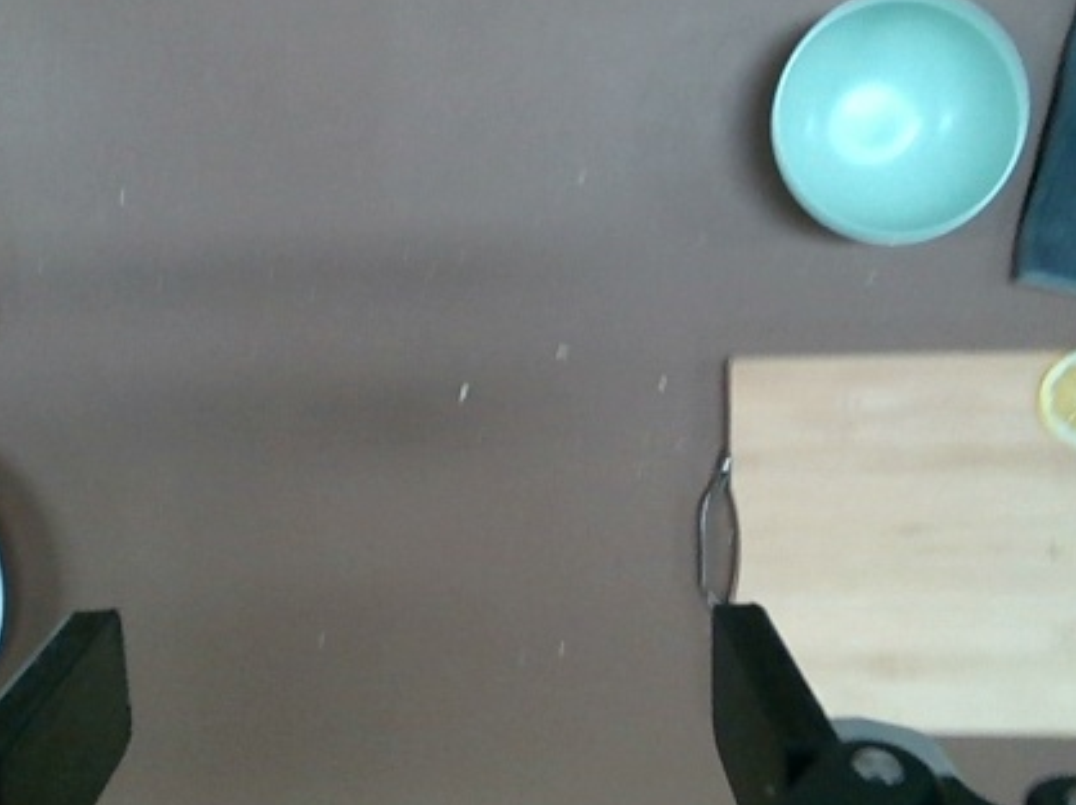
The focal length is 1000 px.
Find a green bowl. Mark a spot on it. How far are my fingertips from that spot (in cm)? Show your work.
Where the fingertips would meet: pixel (421, 623), depth ≈ 16.4 cm
Green bowl: pixel (902, 101), depth ≈ 57.1 cm
Forward = object depth - fingertip depth = 57.1 - 16.4 = 40.7 cm
Right of the fingertips ≈ 25.0 cm
Down from the fingertips ≈ -15.2 cm
Distance = √(forward² + right² + down²) = √(40.7² + 25.0² + (-15.2)²) = 50.1 cm
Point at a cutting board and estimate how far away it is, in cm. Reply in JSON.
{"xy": [940, 559], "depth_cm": 59.9}
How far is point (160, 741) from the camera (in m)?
0.671
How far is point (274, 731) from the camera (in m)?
0.662
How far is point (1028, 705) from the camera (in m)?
0.604
